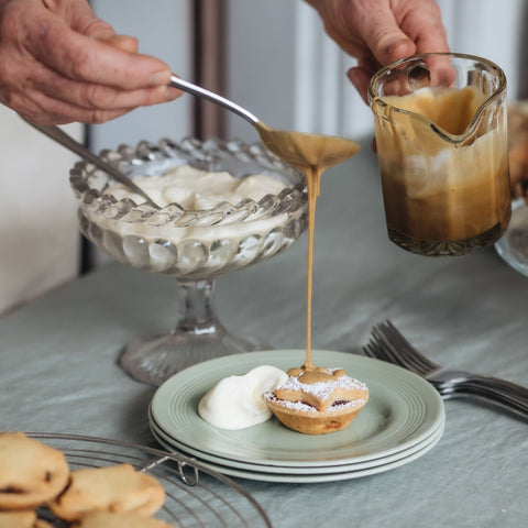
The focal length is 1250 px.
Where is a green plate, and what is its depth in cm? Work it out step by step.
Pixel: (287, 468)
Edges: (155, 437), (435, 443)
Apparent size = √((435 - 155)² + (443 - 437)²) = 280 px
Actual size ≈ 16.1 cm
Distance from the camera = focal length · actual size / apparent size = 1250 · 16.1 / 280 = 71.9 cm
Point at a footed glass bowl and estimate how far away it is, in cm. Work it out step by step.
Pixel: (189, 239)
Edges: (158, 384), (209, 140)
Apparent size = √((209 - 158)² + (384 - 140)²) = 249 px
Actual size ≈ 17.6 cm
Distance from the camera = focal length · actual size / apparent size = 1250 · 17.6 / 249 = 88.4 cm
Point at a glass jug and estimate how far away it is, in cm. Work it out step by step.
Pixel: (443, 152)
Edges: (435, 53), (450, 253)
Apparent size = √((450 - 435)² + (253 - 53)²) = 201 px
Actual size ≈ 13.1 cm
Distance from the camera = focal length · actual size / apparent size = 1250 · 13.1 / 201 = 81.5 cm
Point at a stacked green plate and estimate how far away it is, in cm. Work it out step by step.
Pixel: (298, 453)
Edges: (151, 422), (443, 422)
Apparent size = 443 - 151 = 292 px
Actual size ≈ 17.6 cm
Distance from the camera = focal length · actual size / apparent size = 1250 · 17.6 / 292 = 75.3 cm
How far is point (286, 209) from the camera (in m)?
0.88
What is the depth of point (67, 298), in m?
1.08
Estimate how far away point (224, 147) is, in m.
1.02
